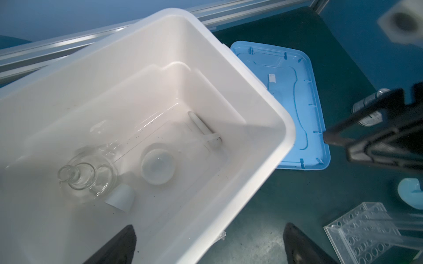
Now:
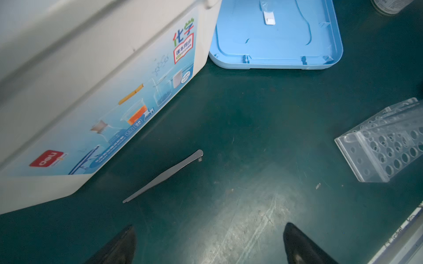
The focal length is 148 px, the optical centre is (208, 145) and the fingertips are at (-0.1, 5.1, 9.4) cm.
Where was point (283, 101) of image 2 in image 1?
[285, 194]
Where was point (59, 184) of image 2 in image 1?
out of view
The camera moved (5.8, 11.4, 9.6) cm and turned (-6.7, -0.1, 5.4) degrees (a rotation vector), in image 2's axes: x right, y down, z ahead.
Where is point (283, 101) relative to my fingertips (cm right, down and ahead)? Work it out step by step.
Same point in image 1: (285, 194)
Lens distortion: small, but non-square pixels can throw off triangulation
Depth by eye ≈ 24.9 cm
Right of the camera ≈ 12.6 cm
Down from the camera ≈ -6.9 cm
Offset = (right, down, depth) − fingertips = (12.6, -6.9, 24.9) − (-0.1, 5.1, 9.4) = (12.7, -12.0, 15.5) cm
Between the fingers? no
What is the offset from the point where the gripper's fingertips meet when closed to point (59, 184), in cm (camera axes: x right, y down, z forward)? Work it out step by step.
Same point in image 1: out of view, so can't triangulate
Depth by eye ≈ 14.6 cm
Right of the camera ≈ -14.8 cm
Down from the camera ≈ 3.5 cm
Offset = (right, down, depth) − fingertips = (-14.8, 3.5, 14.6) − (-0.1, 5.1, 9.4) = (-14.7, -1.6, 5.2) cm
Between the fingers? no
